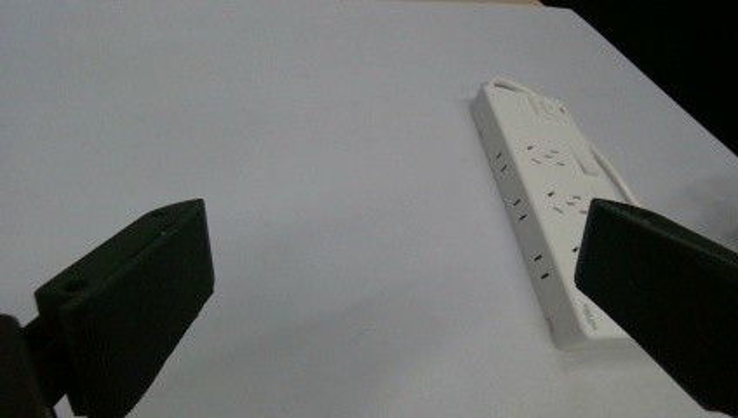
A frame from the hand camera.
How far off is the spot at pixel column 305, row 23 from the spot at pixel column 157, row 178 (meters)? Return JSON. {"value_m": 0.204}
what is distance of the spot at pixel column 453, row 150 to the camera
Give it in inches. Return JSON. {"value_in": 11.9}
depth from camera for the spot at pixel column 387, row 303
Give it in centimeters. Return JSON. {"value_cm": 21.1}
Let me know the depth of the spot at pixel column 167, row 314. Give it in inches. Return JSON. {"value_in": 2.9}
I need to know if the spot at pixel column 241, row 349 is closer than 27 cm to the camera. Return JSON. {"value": true}
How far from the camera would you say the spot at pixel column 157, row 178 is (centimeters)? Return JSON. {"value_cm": 21.1}
